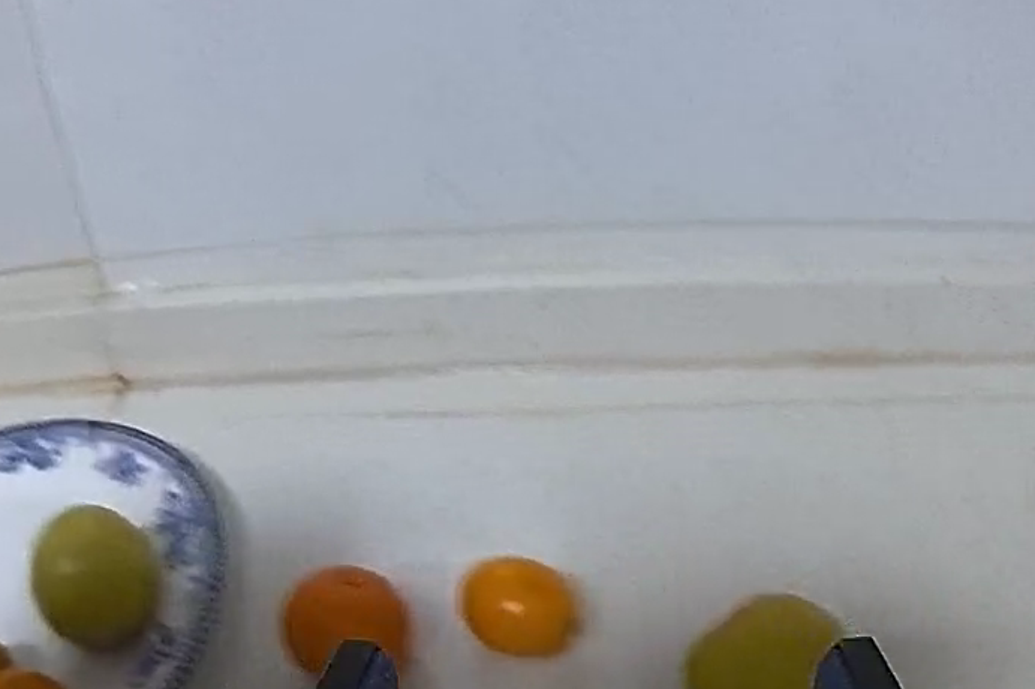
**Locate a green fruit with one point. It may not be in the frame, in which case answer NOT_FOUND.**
93,577

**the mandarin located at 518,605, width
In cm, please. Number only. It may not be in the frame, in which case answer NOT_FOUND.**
3.7

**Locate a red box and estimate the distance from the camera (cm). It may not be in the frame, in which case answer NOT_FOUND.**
NOT_FOUND

